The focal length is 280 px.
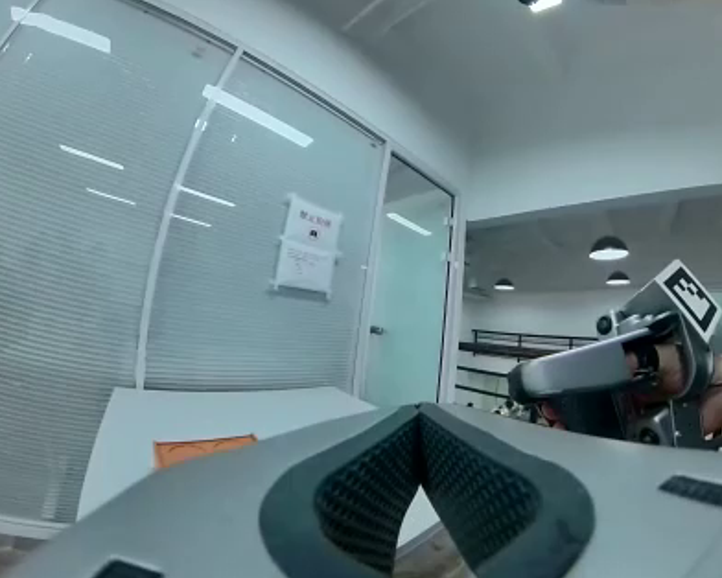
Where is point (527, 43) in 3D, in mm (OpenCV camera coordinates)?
(1298, -2067, 1515)

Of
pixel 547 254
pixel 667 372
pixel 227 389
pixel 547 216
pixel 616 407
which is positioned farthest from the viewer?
pixel 547 254

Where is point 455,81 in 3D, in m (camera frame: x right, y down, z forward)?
(0.842, -2.012, 2.143)

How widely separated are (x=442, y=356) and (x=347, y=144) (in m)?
1.759

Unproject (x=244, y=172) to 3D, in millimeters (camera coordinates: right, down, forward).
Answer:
(-574, -541, 1251)

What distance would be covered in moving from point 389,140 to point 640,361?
196.3 centimetres

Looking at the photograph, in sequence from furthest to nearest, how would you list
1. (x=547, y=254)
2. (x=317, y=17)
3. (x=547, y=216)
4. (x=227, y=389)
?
1. (x=547, y=254)
2. (x=547, y=216)
3. (x=317, y=17)
4. (x=227, y=389)

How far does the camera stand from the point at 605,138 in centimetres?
145.7

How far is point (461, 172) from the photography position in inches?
92.32

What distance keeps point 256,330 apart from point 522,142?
8.424 ft

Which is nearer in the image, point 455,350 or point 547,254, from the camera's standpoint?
point 455,350

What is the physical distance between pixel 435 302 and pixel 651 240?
213.68 inches

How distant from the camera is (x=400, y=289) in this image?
1.956 metres

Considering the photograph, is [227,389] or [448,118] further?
[448,118]

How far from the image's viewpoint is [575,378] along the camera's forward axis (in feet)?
0.458

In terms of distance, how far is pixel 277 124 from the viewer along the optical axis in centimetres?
132.7

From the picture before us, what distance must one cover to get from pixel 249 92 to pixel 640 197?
2591 millimetres

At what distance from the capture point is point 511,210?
2.044 metres

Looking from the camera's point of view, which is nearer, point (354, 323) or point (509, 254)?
point (354, 323)

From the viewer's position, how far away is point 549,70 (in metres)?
1.656

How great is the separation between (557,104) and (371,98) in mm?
1727

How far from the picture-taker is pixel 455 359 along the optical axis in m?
2.234

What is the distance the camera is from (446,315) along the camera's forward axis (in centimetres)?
223.4
